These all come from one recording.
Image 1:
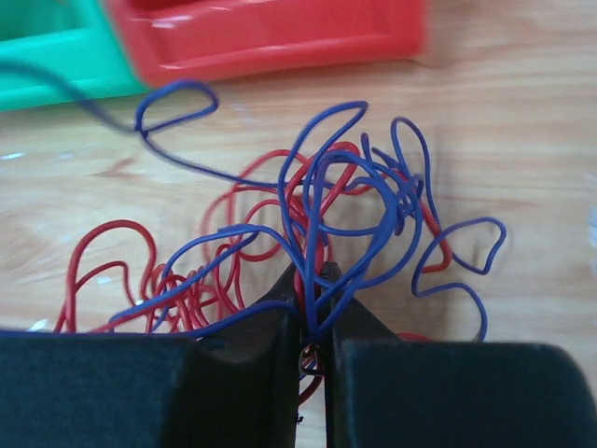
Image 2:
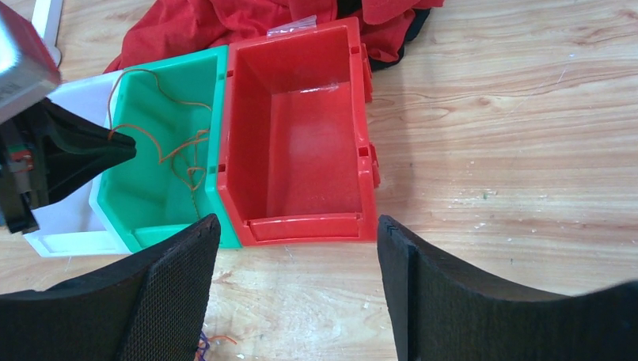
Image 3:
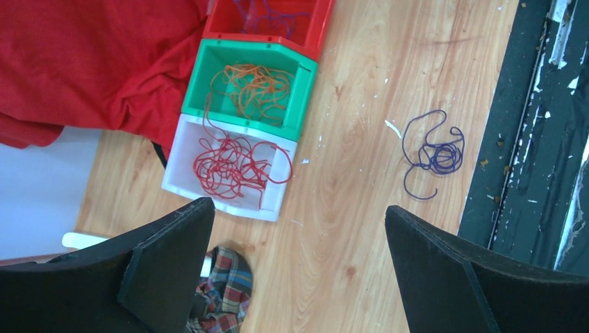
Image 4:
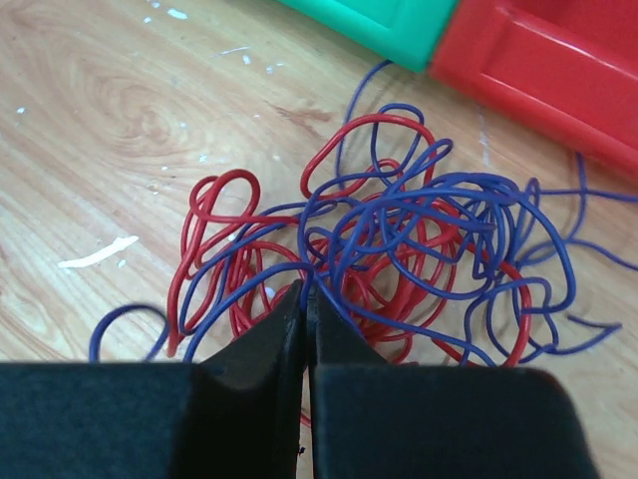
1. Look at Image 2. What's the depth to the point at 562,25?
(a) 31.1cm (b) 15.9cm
(a)
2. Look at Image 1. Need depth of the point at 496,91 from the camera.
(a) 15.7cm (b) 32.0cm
(a)
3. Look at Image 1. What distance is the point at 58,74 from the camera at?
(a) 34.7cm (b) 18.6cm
(b)
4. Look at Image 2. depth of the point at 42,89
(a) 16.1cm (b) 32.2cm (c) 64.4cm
(a)
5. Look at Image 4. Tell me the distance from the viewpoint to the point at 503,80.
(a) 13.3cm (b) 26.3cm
(a)
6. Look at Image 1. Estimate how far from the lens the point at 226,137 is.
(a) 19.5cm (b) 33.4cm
(a)
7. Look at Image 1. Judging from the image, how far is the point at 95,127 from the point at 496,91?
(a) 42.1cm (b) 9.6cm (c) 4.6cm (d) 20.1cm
(d)
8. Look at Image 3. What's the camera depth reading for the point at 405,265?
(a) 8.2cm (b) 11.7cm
(b)
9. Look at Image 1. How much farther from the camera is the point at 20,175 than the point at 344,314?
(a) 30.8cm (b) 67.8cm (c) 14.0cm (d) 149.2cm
(c)
